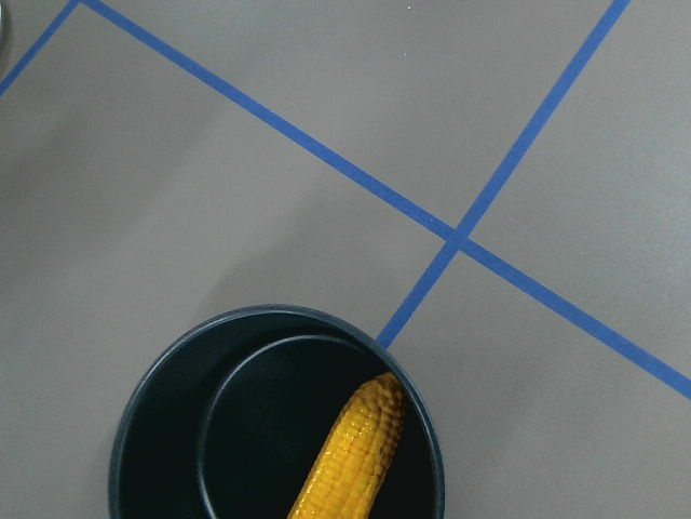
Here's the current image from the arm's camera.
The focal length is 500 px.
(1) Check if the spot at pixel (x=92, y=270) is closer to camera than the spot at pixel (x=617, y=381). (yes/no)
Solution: No
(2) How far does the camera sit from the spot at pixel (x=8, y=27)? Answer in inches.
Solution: 17.8 inches
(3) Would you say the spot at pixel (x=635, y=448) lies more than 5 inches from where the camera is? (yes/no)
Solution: Yes
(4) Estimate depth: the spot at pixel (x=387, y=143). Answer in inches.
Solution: 14.3 inches
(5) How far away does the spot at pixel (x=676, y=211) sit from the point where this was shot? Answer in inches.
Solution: 12.5 inches
